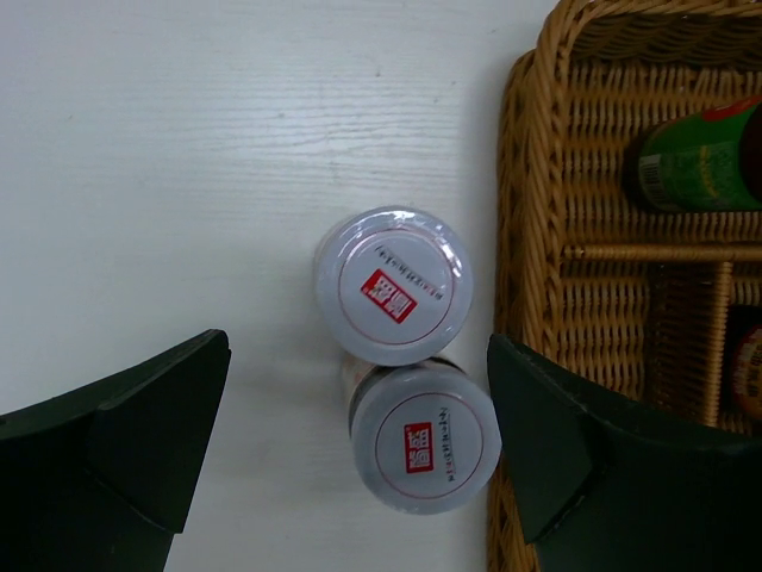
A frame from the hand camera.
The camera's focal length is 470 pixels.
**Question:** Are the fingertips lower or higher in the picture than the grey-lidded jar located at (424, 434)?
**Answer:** The fingertips are higher in the picture.

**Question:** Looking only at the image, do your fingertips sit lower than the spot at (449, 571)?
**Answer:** Nope.

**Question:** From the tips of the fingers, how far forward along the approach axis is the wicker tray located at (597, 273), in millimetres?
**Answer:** Something like 105 millimetres.

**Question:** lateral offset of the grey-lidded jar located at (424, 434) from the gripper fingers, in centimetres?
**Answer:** My estimate is 2.6 centimetres right.

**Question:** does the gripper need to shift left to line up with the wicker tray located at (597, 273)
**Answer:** Nope.

